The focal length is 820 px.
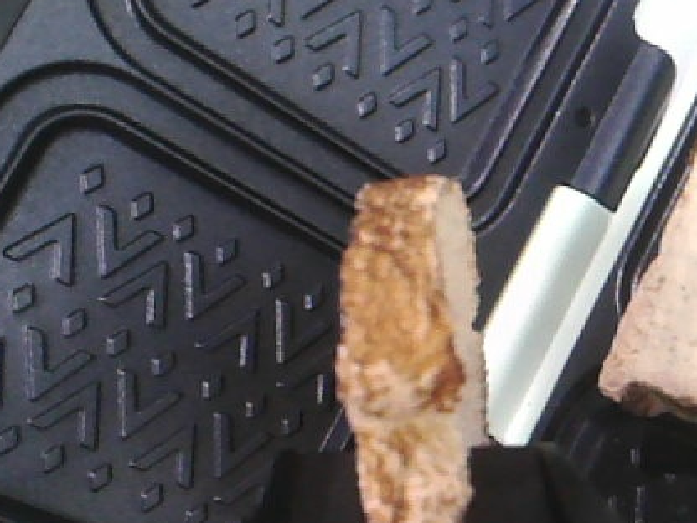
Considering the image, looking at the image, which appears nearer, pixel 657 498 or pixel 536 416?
pixel 657 498

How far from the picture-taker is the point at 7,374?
205 mm

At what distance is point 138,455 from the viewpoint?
0.216 metres

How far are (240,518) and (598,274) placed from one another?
0.124m

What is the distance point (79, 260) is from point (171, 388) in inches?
1.56

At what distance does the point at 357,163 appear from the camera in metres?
0.227

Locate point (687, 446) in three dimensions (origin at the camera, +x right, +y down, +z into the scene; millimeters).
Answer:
(81, 44, 192)

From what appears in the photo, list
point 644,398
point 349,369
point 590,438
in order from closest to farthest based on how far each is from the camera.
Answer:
point 349,369 → point 644,398 → point 590,438

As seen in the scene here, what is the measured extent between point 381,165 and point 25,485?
12.2cm

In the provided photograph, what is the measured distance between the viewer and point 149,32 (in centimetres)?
20.8

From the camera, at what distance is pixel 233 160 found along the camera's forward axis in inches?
8.54

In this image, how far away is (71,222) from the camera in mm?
206

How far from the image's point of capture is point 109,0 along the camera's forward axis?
204 mm

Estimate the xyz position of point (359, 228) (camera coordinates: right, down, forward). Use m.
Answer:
(0.001, -0.004, 0.108)

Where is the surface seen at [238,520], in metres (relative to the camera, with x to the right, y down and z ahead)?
(-0.030, 0.070, 0.224)

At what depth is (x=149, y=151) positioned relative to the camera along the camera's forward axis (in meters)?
0.211

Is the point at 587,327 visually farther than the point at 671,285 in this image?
Yes

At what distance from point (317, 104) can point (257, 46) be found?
21mm

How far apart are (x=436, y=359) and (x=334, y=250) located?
132mm

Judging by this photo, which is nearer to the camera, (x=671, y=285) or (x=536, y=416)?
(x=671, y=285)

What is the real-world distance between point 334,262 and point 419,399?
0.133m

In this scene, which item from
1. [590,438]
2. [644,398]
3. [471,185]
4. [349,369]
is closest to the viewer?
[349,369]

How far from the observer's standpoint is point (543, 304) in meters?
0.242
